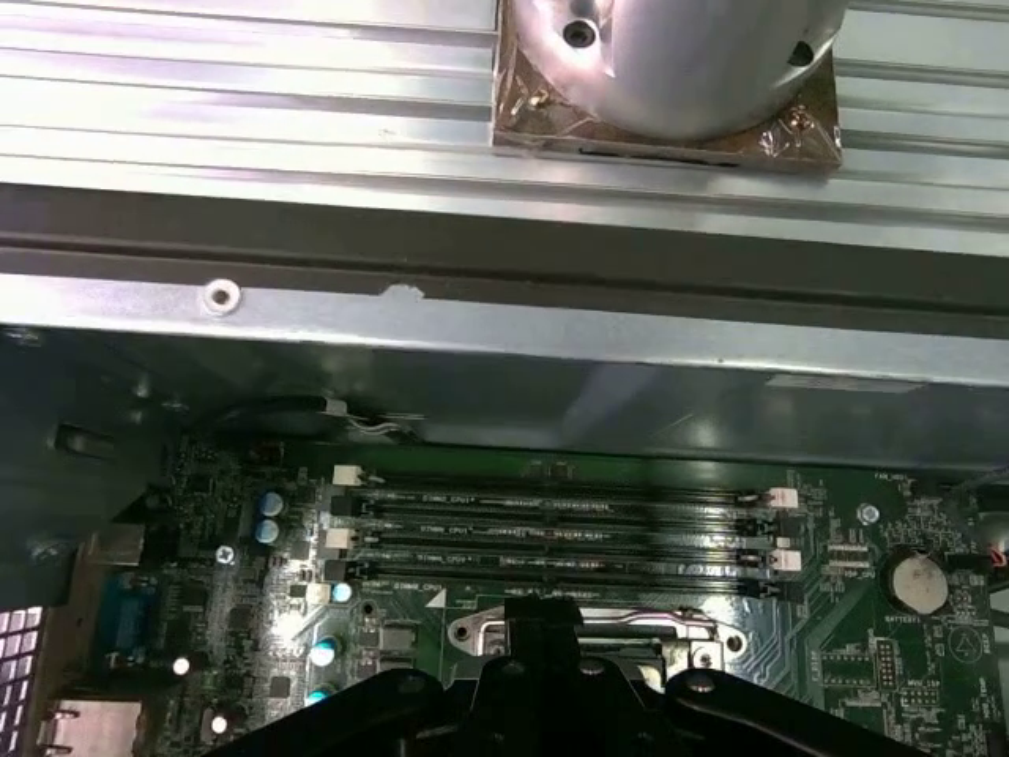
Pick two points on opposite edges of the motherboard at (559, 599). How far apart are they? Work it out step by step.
Physical span ≈ 30.9 cm
Opposite edges: (104, 599), (987, 599)
Span in the image = 987 - 104 = 883 px
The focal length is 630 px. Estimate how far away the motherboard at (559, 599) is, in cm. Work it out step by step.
Distance from the camera = focal length × physical span / span in the image = 630 × 30.9 / 883 = 22.0 cm
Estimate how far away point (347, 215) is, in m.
0.082
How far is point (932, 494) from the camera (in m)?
0.234
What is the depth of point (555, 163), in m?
0.283
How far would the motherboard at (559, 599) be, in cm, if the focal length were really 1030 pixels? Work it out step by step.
Distance from the camera = focal length × physical span / span in the image = 1030 × 30.9 / 883 = 36.0 cm
